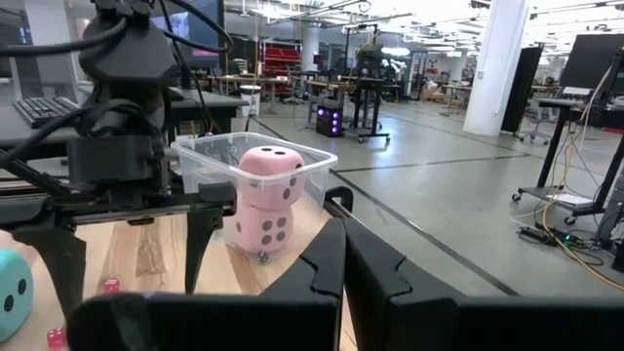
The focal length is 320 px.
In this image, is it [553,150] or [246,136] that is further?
[553,150]

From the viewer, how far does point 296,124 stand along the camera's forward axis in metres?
5.708

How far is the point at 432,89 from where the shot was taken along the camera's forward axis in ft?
20.915

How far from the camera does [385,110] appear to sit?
23.264 ft

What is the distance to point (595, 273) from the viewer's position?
204.9 cm

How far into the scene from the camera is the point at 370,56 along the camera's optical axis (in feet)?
15.641

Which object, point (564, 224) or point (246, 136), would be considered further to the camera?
point (564, 224)

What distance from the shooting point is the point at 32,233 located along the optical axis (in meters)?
0.239

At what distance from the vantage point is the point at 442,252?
84.90 inches

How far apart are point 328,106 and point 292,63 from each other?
61.61 inches

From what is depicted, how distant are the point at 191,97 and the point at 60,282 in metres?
1.017

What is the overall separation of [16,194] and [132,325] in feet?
2.642

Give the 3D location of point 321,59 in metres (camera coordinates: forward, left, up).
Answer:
(5.933, -0.165, 2.188)

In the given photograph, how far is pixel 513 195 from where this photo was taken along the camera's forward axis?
10.523 ft

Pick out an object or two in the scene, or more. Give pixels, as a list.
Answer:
- clear tub (200, 146)

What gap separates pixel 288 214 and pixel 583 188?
3839mm

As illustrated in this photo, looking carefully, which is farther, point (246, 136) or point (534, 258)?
point (534, 258)

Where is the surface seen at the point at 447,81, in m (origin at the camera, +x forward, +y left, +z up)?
(6.319, -2.701, 1.907)
